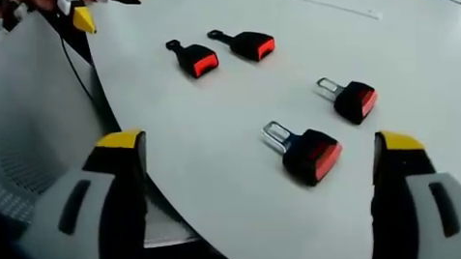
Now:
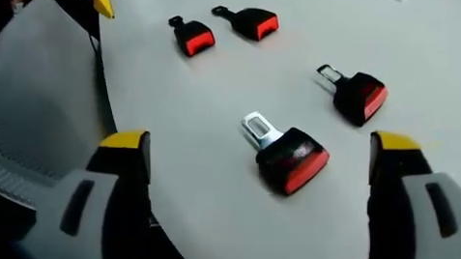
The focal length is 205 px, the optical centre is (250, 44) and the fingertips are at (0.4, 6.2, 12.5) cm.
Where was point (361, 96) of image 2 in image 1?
[358, 100]
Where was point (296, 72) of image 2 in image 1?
[297, 86]
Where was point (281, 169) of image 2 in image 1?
[308, 161]
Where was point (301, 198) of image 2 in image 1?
[325, 187]
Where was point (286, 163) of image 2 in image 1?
[311, 156]
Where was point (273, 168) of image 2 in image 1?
[301, 162]
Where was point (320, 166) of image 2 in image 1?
[336, 158]
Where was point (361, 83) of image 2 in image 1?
[356, 90]
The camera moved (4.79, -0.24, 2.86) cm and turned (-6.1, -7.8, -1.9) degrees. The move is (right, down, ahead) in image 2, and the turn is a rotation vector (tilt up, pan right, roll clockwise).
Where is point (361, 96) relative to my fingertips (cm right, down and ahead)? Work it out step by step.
In image 1: (358, 100)
Lens distortion: large, but it has little effect on this depth
Without the rotation = (358, 100) rotated by (6.1, 7.8, 1.9) degrees = (392, 85)
Parallax in x = 392 - 361 = 31 px
Pixels from centre = 392 - 250 = 142 px
Depth = (focal length · move right - pixels from centre · move ahead) / parallax = (205 · 4.79 - 142 · 2.86) / 31 = (981.95 - 406.12) / 31 = 575.83 / 31 = 18.6 cm
Right of the camera ≈ 11.6 cm
Down from the camera ≈ 5.3 cm
From the fingertips = (right, down, depth) - fingertips = (11.6, 5.3, 18.6) - (0.4, 6.2, 12.5) = (11.2, -0.9, 6.1) cm
Between the fingers? no
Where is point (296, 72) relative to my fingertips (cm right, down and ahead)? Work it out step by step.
In image 1: (297, 86)
Lens distortion: small
Without the rotation = (297, 86) rotated by (6.1, 7.8, 1.9) degrees = (325, 67)
Parallax in x = 325 - 296 = 29 px
Pixels from centre = 325 - 250 = 75 px
Depth = (focal length · move right - pixels from centre · move ahead) / parallax = (205 · 4.79 - 75 · 2.86) / 29 = (981.95 - 214.5) / 29 = 767.45 / 29 = 26.5 cm
Right of the camera ≈ 6.1 cm
Down from the camera ≈ 3.7 cm
From the fingertips = (right, down, depth) - fingertips = (6.1, 3.7, 26.5) - (0.4, 6.2, 12.5) = (5.7, -2.5, 14.0) cm
Between the fingers? no
